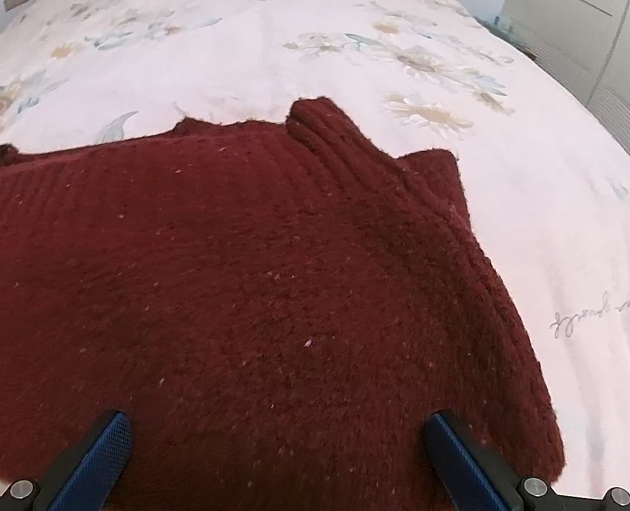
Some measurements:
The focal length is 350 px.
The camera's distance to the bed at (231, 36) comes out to 398 millimetres.
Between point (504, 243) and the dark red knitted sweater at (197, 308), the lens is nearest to the dark red knitted sweater at (197, 308).
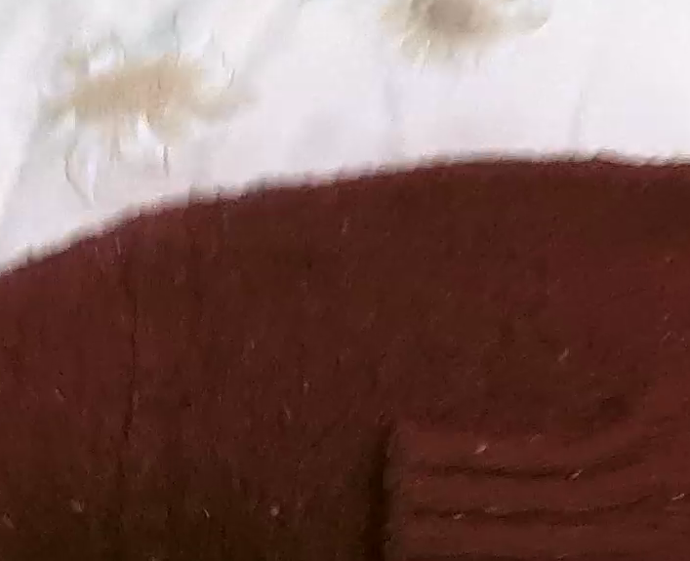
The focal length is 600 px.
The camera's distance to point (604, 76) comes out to 253 millimetres.
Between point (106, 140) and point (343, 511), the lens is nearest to point (343, 511).
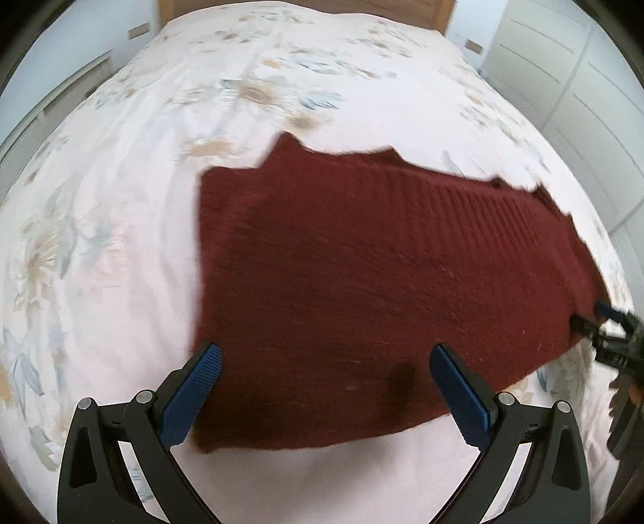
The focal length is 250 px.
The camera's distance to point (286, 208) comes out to 173 millimetres.
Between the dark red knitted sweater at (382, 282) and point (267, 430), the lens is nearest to point (267, 430).
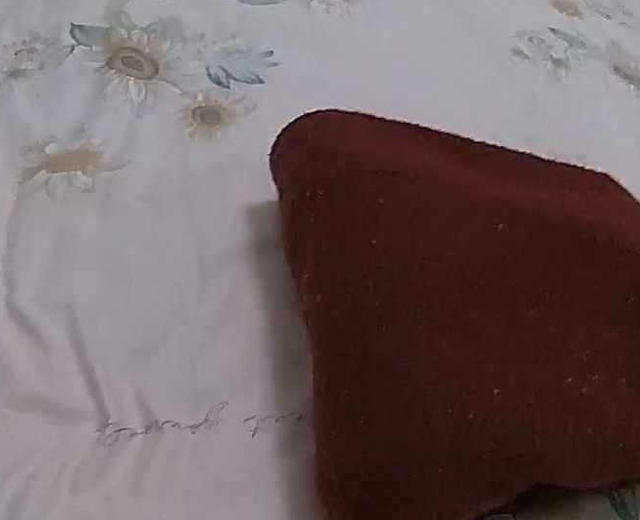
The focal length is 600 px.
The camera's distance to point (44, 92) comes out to 455 millimetres.
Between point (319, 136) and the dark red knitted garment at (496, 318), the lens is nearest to the dark red knitted garment at (496, 318).
